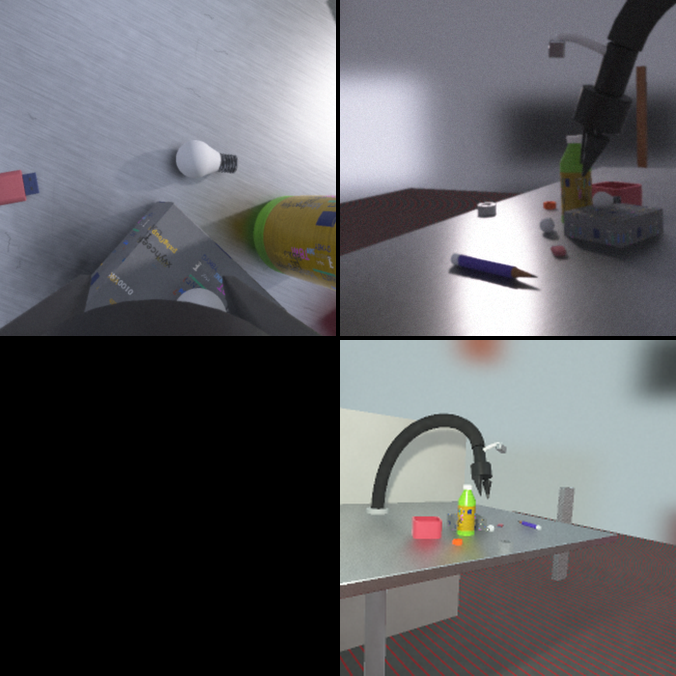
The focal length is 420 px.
How far is the plug at (8, 187) from me, looking through this camera? A rough figure will do.
264mm.
Estimate depth: pixel (276, 238). A rough figure will do.
286mm.
Not the pixel distance, the real one: how far is the plug at (8, 187) from the bulb at (203, 160)? A rough figure will do.
130mm.
